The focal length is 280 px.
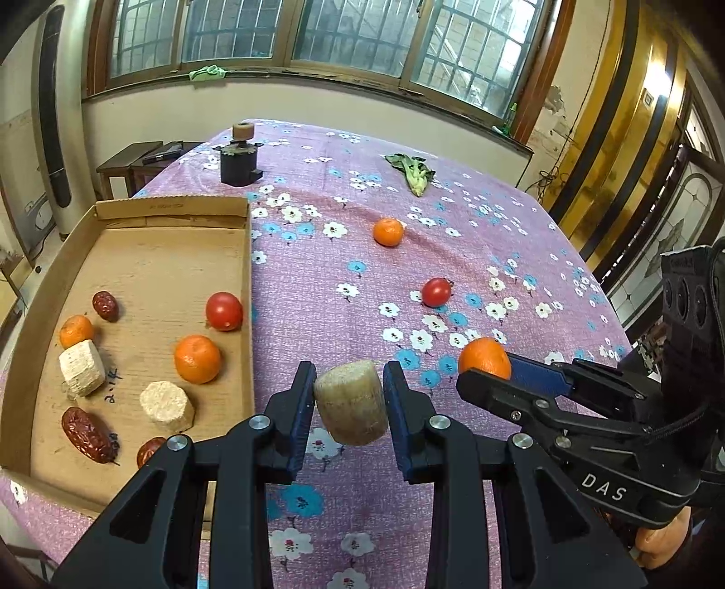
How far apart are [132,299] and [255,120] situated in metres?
0.635

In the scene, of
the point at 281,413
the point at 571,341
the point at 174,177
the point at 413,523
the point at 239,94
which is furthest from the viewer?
the point at 239,94

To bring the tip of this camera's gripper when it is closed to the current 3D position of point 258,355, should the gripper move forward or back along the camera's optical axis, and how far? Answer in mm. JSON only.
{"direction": "forward", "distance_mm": 75}

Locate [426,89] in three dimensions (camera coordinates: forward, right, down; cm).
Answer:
(109.0, 39.6, -105.7)

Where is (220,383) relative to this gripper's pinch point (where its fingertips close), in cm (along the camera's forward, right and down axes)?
(4.9, -9.2, 2.7)

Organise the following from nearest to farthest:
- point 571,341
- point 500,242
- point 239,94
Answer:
point 571,341 → point 500,242 → point 239,94

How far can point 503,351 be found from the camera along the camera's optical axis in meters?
0.138

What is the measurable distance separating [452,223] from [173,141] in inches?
61.66

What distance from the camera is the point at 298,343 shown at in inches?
8.74

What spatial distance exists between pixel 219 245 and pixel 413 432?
270mm

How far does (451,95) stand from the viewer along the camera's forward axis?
1111mm

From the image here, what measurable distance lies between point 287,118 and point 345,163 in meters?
0.945

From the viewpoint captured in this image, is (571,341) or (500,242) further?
(500,242)

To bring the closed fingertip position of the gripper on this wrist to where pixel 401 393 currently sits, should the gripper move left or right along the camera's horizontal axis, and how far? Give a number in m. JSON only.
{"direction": "right", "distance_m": 0.019}

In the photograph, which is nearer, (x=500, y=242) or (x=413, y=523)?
(x=413, y=523)

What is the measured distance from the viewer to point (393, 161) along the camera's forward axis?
54.7 cm

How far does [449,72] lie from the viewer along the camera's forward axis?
1.091 meters

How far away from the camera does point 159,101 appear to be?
3.221ft

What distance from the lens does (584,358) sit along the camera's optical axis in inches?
10.96

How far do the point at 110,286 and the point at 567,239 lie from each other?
0.893 m

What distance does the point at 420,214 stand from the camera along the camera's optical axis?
418mm

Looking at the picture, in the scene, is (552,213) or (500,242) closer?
(500,242)

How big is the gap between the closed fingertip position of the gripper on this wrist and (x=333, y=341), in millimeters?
100

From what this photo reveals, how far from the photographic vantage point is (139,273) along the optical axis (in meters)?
0.215

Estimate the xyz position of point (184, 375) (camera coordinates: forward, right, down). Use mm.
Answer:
(158, -110, 53)

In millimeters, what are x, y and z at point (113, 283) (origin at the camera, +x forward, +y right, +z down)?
(198, -225, -13)

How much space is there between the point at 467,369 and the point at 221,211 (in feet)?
0.925
